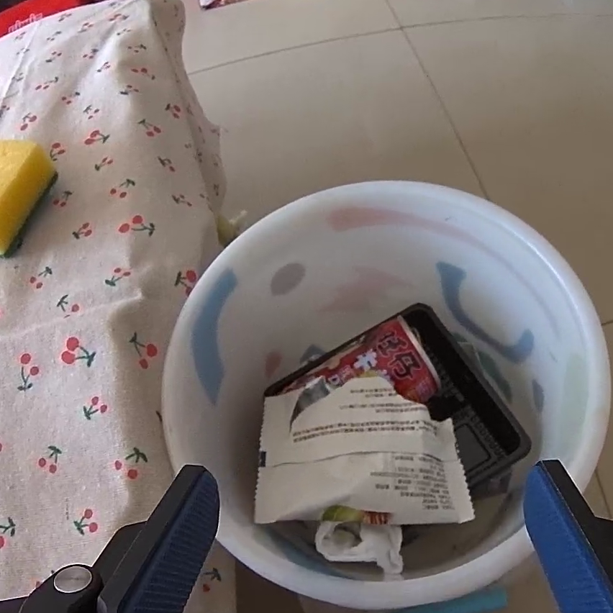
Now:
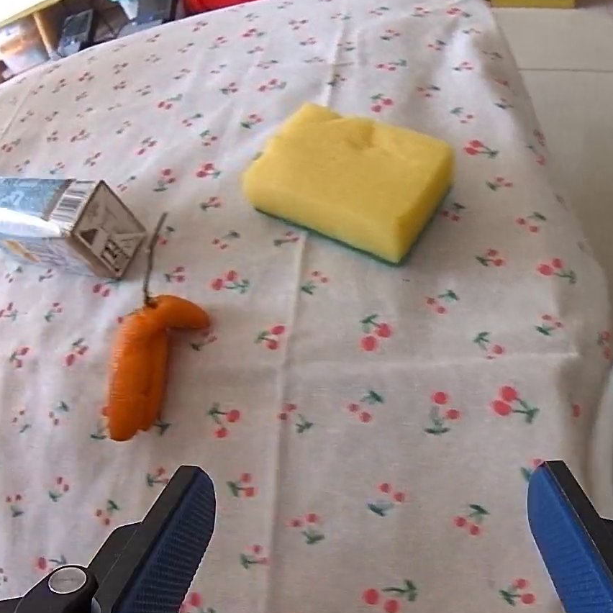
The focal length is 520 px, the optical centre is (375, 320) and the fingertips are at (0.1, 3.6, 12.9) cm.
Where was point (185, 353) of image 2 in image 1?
out of view
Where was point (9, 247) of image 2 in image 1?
out of view
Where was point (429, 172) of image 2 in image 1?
[16, 171]
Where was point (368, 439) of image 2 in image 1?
out of view
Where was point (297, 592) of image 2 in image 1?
out of view
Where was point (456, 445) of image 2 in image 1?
[37, 396]
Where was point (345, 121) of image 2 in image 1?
out of view
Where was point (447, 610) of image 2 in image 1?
[37, 542]
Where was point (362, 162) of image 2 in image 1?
out of view
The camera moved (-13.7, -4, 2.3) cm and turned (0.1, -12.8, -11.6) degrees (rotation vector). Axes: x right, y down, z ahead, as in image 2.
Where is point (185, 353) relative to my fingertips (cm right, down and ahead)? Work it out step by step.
Same point in image 1: out of view, so can't triangulate
Depth: about 22.7 cm
Right of the camera: about -8.7 cm
Down from the camera: about 1.5 cm
Offset = (right, down, depth) - fingertips = (-8.7, 1.5, 22.7) - (0.1, 3.6, 12.9) = (-8.8, -2.1, 9.8) cm
Would the fingertips close on that exact spot? no
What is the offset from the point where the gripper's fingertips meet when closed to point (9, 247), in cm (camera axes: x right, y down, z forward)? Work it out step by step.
Same point in image 1: out of view, so can't triangulate
Depth: about 25.7 cm
Right of the camera: about -22.3 cm
Down from the camera: about -4.4 cm
Offset = (right, down, depth) - fingertips = (-22.3, -4.4, 25.7) - (0.1, 3.6, 12.9) = (-22.4, -8.0, 12.8) cm
Would the fingertips close on that exact spot? no
